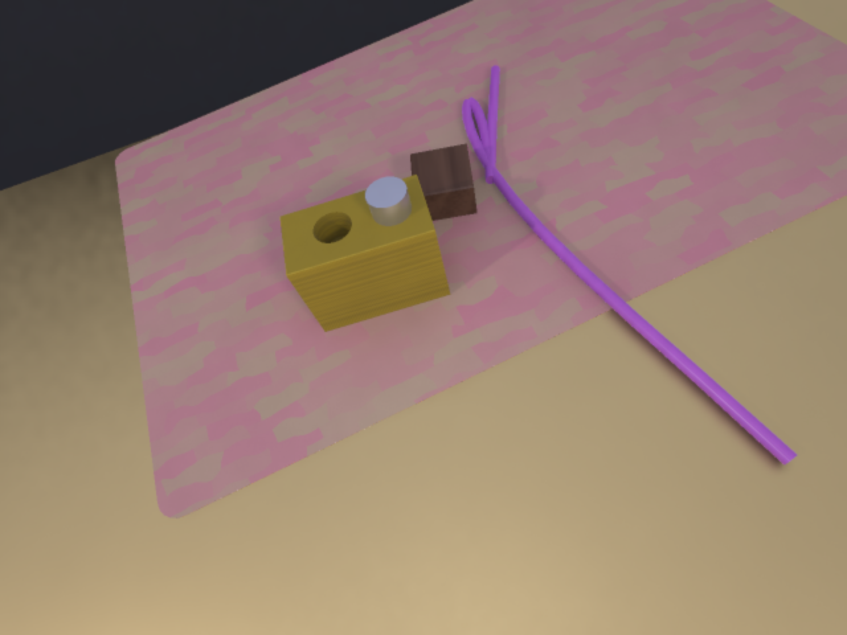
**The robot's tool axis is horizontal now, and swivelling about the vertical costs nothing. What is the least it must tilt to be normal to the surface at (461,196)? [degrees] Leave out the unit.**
1

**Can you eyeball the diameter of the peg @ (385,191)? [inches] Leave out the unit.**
0.7

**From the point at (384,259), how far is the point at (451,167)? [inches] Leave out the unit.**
3.2

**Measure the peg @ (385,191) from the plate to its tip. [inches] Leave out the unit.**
0.5

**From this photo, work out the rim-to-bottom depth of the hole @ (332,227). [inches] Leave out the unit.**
0.7

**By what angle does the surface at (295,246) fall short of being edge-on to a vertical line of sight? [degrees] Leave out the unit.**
90

